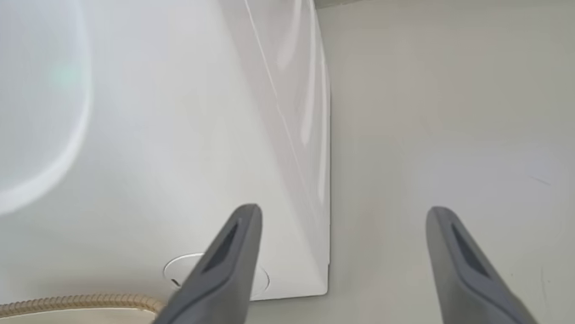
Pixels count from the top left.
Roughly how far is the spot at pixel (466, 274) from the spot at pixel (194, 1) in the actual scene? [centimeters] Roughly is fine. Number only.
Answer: 19
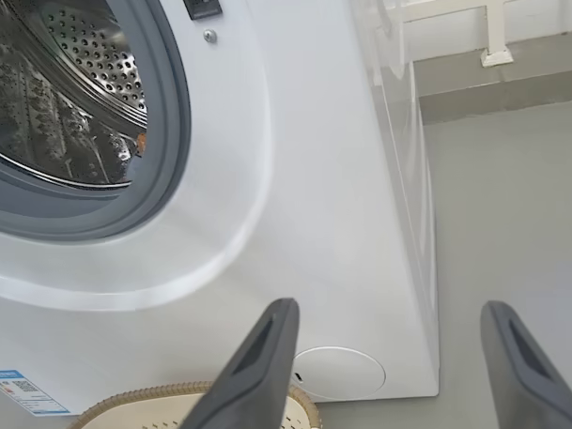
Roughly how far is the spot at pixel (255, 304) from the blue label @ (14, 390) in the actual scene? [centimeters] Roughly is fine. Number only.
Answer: 40
